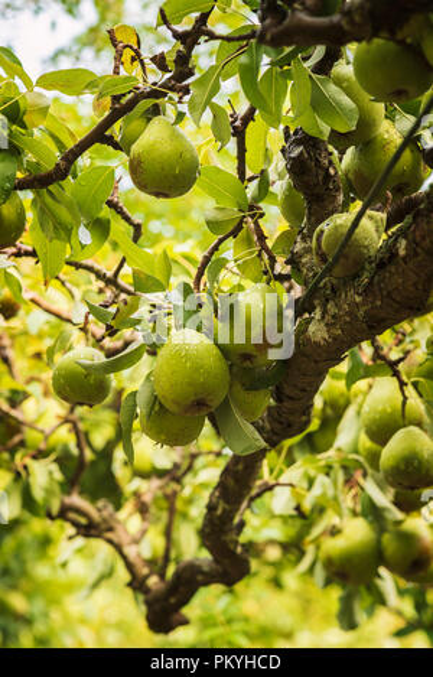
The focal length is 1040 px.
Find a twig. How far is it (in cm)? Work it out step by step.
Pixel: (211, 254)
Edges: (194, 289), (243, 217)
Span in pixels = √((243 - 194)² + (289 - 217)²) = 87 px
Real span ≈ 8.3 cm
Distance = focal length · real span / span in pixels = 1040 · 8.3 / 87 = 99.2 cm
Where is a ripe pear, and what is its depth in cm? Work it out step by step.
Pixel: (364, 108)
Edges: (347, 64), (362, 142)
Span in pixels = √((362 - 347)² + (142 - 64)²) = 79 px
Real span ≈ 6.8 cm
Distance = focal length · real span / span in pixels = 1040 · 6.8 / 79 = 89.5 cm
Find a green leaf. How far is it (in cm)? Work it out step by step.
Pixel: (129, 423)
Edges: (129, 393), (130, 464)
Span in pixels = √((130 - 129)² + (464 - 393)²) = 71 px
Real span ≈ 6.4 cm
Distance = focal length · real span / span in pixels = 1040 · 6.4 / 71 = 93.7 cm
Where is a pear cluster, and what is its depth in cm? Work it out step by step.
Pixel: (211, 373)
Edges: (152, 439), (274, 295)
Span in pixels = √((274 - 152)² + (439 - 295)²) = 189 px
Real span ≈ 15.8 cm
Distance = focal length · real span / span in pixels = 1040 · 15.8 / 189 = 86.9 cm
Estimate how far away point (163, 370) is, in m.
0.867
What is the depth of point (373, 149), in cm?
90.1
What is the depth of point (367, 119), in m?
0.883
